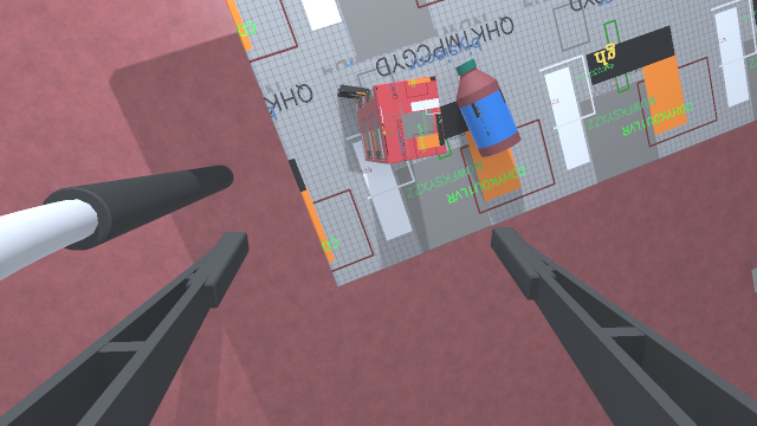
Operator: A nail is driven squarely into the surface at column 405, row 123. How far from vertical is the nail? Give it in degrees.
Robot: around 0°
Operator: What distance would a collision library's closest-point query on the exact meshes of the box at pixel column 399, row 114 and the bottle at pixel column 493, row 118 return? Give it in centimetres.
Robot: around 8.2cm
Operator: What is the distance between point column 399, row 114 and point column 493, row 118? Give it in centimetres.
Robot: around 20.7cm
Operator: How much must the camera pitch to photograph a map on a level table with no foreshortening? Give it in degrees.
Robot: around 13°
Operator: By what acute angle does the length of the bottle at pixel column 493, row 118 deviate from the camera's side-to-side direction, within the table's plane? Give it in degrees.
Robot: around 62°
